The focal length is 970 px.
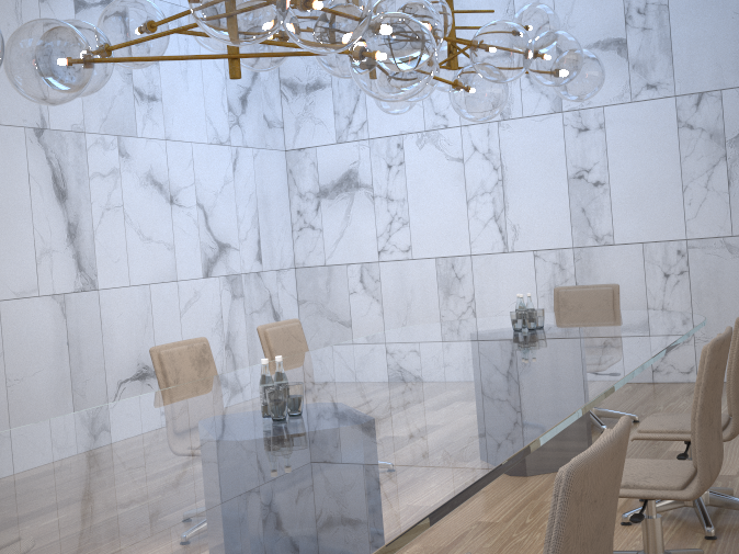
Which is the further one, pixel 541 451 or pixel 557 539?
pixel 541 451

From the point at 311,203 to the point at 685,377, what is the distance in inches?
161

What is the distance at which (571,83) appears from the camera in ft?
16.5

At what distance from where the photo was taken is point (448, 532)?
15.7 feet

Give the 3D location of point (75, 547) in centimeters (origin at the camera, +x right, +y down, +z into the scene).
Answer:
(-63, 58, 207)

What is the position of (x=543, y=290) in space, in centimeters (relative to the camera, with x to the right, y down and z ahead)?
(162, 12, 913)

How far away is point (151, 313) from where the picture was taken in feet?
27.0

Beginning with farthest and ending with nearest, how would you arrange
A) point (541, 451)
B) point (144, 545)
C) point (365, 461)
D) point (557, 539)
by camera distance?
1. point (541, 451)
2. point (365, 461)
3. point (144, 545)
4. point (557, 539)

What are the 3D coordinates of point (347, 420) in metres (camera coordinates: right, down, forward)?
(-0.08, 0.49, 3.34)

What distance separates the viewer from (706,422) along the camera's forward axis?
3542mm

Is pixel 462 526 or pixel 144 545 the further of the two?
pixel 462 526

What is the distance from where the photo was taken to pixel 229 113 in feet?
30.9

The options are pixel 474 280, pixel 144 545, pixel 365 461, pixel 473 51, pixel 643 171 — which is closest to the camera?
pixel 144 545

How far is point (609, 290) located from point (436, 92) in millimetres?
3133

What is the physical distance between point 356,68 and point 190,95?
20.2 ft

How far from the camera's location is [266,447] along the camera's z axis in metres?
2.99

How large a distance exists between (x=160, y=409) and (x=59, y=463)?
3.07 feet

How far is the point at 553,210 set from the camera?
356 inches

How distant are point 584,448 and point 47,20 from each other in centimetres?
406

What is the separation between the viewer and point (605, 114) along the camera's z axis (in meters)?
8.76

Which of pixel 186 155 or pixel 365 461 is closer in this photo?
pixel 365 461

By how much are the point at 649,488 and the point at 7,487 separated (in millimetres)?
2264

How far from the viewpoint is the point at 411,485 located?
239 cm
